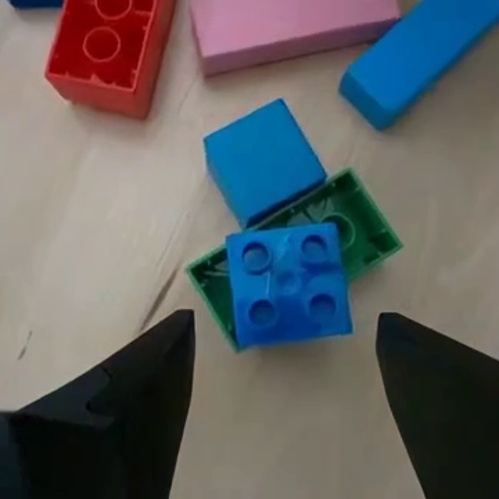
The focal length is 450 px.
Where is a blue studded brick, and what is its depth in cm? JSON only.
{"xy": [289, 283], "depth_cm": 12.3}
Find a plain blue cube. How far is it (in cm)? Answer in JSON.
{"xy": [262, 157], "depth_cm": 14.1}
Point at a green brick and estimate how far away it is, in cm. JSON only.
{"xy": [376, 228], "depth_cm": 14.6}
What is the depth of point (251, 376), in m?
0.163
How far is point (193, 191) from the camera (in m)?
0.169
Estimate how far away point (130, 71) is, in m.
0.154
